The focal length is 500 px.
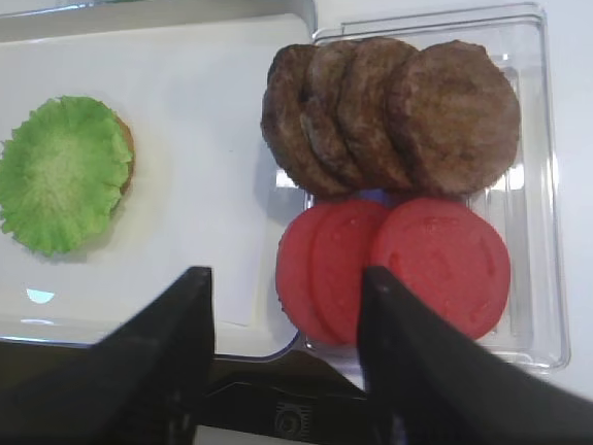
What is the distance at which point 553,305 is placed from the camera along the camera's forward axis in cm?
29.7

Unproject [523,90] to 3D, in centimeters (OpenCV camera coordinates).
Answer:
(14.1, -8.3, 31.5)

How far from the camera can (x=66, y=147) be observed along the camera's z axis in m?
0.37

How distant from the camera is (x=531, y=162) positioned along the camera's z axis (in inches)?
12.17

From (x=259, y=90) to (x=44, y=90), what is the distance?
186 millimetres

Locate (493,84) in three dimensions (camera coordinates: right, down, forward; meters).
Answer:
(0.116, -0.081, 0.297)

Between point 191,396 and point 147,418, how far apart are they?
3.0 centimetres

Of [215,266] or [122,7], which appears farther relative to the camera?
[122,7]

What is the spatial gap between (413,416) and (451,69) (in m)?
0.25

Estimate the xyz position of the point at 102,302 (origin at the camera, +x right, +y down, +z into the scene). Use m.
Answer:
(-0.139, 0.057, 0.363)

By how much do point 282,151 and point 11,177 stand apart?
9.22 inches

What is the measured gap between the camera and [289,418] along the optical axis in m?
0.98

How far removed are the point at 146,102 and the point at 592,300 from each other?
326 mm

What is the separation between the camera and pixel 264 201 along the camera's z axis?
0.35 meters

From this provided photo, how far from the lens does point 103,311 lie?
362mm

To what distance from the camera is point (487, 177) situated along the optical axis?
28.9 centimetres

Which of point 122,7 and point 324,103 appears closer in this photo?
point 324,103

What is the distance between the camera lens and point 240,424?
99.7 centimetres

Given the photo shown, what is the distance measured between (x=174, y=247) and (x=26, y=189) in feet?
0.41

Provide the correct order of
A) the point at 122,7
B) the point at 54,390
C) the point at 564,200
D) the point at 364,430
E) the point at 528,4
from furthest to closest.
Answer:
1. the point at 364,430
2. the point at 122,7
3. the point at 528,4
4. the point at 564,200
5. the point at 54,390

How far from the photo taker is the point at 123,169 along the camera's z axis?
1.152 ft

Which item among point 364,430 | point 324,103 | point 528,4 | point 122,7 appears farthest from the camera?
point 364,430

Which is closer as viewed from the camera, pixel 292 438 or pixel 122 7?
pixel 122 7
